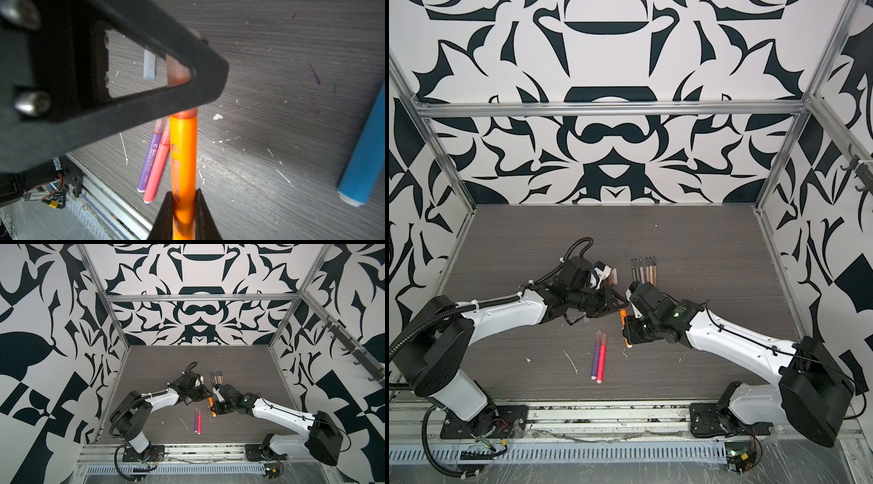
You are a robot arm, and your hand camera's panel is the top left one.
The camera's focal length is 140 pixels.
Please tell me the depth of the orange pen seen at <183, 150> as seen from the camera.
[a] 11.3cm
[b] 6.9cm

[b] 6.9cm

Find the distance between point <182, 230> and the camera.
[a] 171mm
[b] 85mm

[b] 85mm

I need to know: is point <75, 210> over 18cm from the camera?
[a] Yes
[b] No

[a] Yes

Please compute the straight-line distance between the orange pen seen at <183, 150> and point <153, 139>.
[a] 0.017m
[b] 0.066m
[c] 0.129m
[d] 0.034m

[c] 0.129m

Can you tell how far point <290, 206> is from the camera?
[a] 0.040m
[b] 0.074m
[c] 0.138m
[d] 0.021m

[c] 0.138m

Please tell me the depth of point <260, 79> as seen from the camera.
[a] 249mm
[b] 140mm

[b] 140mm

